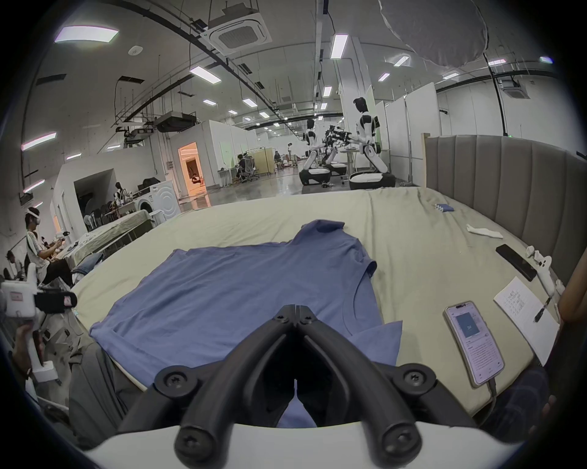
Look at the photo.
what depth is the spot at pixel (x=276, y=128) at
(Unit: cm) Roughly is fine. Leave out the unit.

708

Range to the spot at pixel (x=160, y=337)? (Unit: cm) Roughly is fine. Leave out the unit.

23

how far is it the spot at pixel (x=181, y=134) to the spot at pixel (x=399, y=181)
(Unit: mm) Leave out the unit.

8567

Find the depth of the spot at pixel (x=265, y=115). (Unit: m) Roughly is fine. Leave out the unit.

6.95

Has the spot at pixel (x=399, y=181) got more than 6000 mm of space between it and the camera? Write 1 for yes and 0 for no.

0

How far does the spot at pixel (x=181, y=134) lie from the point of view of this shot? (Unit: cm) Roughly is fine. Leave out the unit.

597

